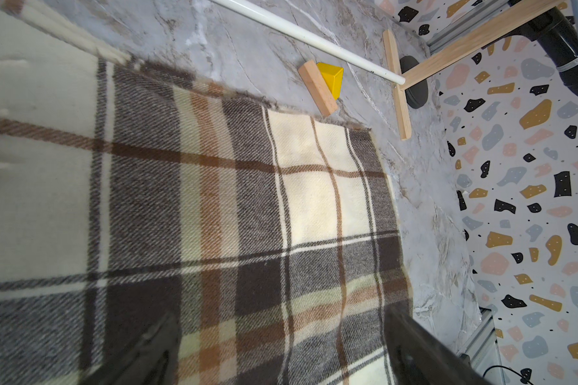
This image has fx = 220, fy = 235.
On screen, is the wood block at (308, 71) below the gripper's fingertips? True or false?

false

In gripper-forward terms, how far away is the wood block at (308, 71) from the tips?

0.270 metres

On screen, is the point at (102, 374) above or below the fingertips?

below

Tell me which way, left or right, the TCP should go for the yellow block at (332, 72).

right

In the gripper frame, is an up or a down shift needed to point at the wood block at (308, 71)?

up

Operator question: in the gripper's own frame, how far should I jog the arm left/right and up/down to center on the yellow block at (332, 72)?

0.071 metres right / 0.096 metres up

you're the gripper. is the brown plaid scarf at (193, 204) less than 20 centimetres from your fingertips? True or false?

true

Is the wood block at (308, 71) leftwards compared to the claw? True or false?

false

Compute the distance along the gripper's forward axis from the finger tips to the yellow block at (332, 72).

0.286 metres

